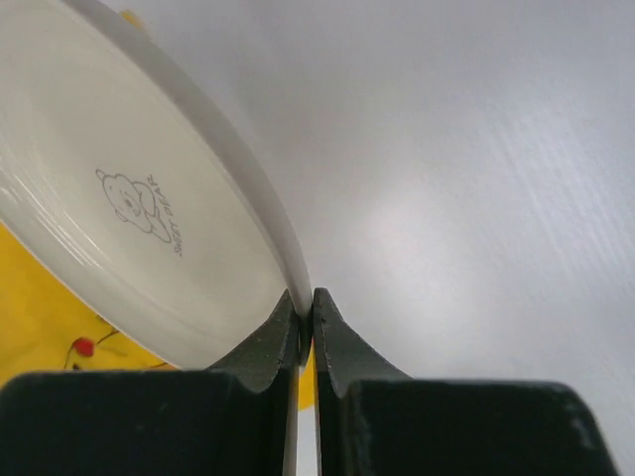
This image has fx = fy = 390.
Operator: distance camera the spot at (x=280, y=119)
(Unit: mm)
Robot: Estimated at 308 millimeters.
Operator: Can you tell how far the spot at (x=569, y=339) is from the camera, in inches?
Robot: Estimated at 11.8 inches.
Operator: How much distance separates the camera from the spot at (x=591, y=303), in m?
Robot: It's 0.286 meters away.
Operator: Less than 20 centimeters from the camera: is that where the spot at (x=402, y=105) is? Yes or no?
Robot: no
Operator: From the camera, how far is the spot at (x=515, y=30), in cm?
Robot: Roughly 24.6 centimeters from the viewpoint.
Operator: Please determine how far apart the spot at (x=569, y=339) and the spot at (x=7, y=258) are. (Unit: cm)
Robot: It's about 58.0 centimeters.
